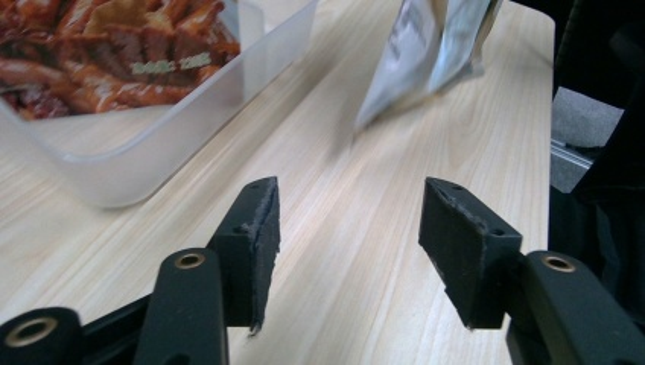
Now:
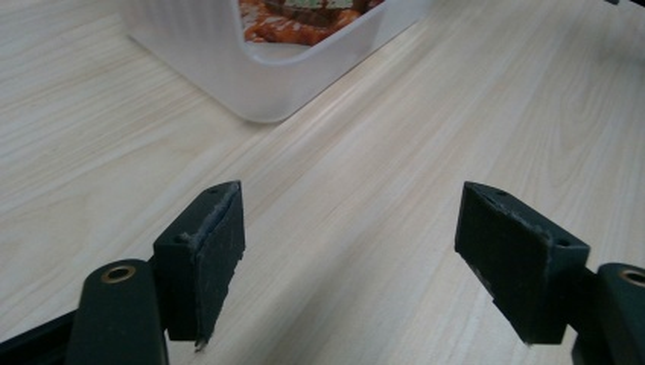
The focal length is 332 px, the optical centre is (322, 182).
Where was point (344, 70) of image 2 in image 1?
[218, 126]
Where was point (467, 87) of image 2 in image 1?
[354, 118]
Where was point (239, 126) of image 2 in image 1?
[97, 215]
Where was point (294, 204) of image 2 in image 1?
hidden
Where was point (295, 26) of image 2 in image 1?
[158, 89]
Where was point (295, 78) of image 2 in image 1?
[136, 161]
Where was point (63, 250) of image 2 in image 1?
out of view
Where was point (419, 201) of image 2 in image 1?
[302, 259]
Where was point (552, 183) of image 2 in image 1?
hidden
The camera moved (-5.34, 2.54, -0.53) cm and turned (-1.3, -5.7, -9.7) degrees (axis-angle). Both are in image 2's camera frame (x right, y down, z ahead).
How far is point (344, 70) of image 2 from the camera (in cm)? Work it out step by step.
Same point in image 1: (218, 126)
Lens distortion: small
Corrected for the turn = (218, 126) rotated by (1.3, 5.7, 9.7) degrees = (264, 106)
Disparity in x = 264 - 344 = -80 px
Pixels from centre = 264 - 322 = -58 px
Depth = (focal length · move right - pixels from centre · move ahead) / disparity = (332 · (-5.34) - (-58) · (-0.53)) / (-80) = (-1772.88 - 30.74) / (-80) = -1803.62 / (-80) = 22.5 cm
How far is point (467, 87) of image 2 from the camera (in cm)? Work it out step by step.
Same point in image 1: (354, 118)
Lens distortion: small
Corrected for the turn = (354, 118) rotated by (1.3, 5.7, 9.7) degrees = (399, 118)
Disparity in x = 399 - 467 = -68 px
Pixels from centre = 399 - 322 = 77 px
Depth = (focal length · move right - pixels from centre · move ahead) / disparity = (332 · (-5.34) - 77 · (-0.53)) / (-68) = (-1772.88 - (-40.81)) / (-68) = -1732.07 / (-68) = 25.5 cm
